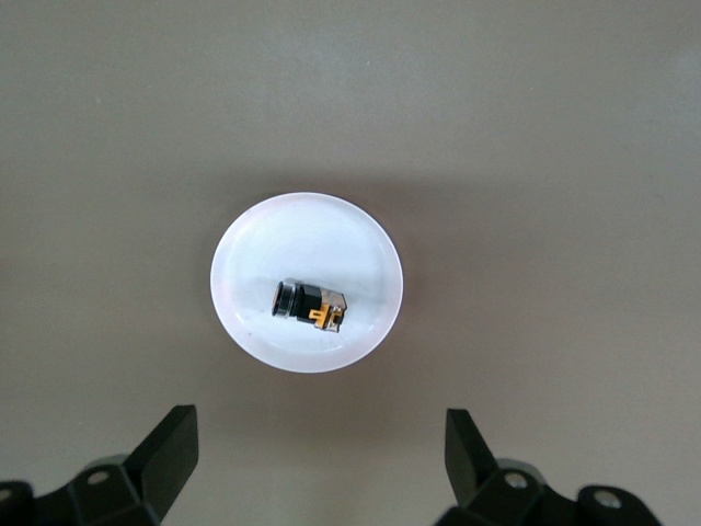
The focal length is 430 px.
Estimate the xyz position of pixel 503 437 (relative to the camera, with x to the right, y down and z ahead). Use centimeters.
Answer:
(17.4, 20.0, 48.8)

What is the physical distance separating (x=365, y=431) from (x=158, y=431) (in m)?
0.387

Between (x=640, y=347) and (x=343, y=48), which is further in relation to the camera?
(x=640, y=347)

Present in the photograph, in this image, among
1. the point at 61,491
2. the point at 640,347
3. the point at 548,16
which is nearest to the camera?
the point at 61,491

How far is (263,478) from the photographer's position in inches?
19.69

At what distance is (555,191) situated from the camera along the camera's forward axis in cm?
40.4

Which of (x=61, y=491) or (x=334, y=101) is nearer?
(x=61, y=491)

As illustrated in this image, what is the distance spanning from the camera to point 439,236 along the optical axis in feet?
1.366

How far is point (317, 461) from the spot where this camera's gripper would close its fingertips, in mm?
373

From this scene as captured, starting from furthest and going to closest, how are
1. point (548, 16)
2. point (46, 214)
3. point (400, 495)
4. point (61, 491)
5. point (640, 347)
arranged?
point (400, 495), point (640, 347), point (46, 214), point (548, 16), point (61, 491)

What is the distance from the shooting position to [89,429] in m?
0.477

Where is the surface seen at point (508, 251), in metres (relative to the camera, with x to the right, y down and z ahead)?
(0.155, -0.013, 0.422)

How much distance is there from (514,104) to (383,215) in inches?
6.06

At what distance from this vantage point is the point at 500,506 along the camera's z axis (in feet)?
0.312

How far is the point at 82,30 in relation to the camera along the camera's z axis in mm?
357

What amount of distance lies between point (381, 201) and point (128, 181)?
0.783ft

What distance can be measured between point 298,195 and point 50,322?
0.976 ft

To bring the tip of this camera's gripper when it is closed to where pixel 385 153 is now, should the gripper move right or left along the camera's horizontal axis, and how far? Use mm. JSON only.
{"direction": "right", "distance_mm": 40}

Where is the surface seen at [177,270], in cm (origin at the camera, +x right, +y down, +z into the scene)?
(-17.5, 0.5, 42.3)

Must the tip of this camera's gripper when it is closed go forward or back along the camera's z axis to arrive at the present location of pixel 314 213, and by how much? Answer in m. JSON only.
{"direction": "forward", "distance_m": 0.241}

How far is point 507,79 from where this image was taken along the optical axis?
14.73 inches

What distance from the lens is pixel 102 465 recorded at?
11.2 cm

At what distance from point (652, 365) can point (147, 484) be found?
0.522m

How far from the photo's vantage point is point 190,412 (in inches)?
5.70

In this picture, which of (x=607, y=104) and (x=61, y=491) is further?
(x=607, y=104)

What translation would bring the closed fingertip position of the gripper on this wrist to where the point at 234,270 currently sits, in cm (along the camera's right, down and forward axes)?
(-10.6, -5.4, 25.6)

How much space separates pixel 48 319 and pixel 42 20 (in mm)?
280
